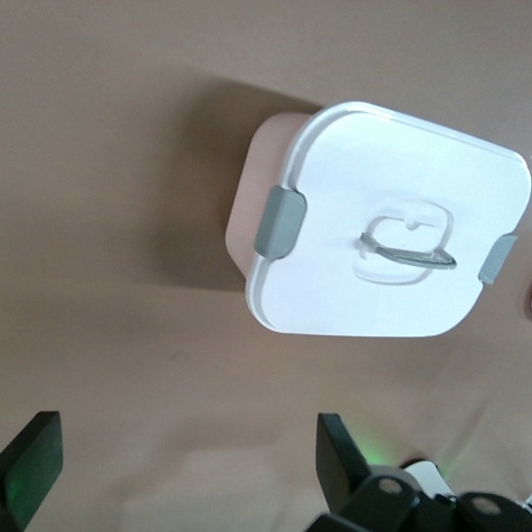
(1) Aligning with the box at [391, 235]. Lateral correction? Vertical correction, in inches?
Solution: right 7, up 3
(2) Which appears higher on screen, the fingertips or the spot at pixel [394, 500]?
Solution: The fingertips
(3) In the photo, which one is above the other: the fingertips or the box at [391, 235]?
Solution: The box at [391, 235]
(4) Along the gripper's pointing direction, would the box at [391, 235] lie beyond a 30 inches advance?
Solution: No
